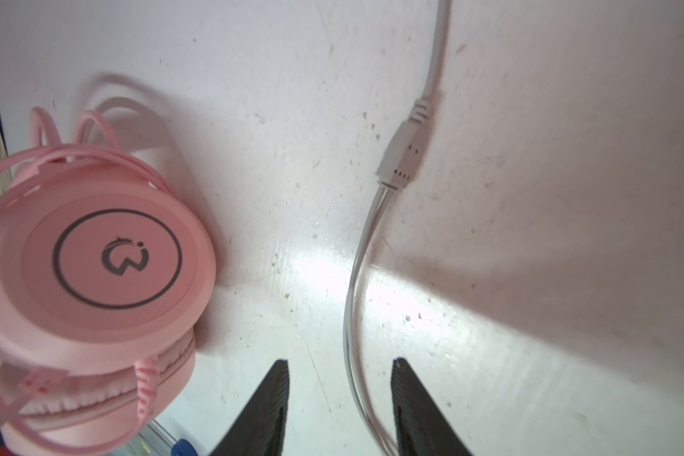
the pink headphones @ (x=102, y=255) left-right offset from the fingertips (millimetres; count right as positive) = -118
Wrist-cam up/down from the gripper's centerline toward the pink headphones @ (x=102, y=255) = up
the pink headphones @ (x=102, y=255) depth along approach from the jaw tips (millimetres) = 48
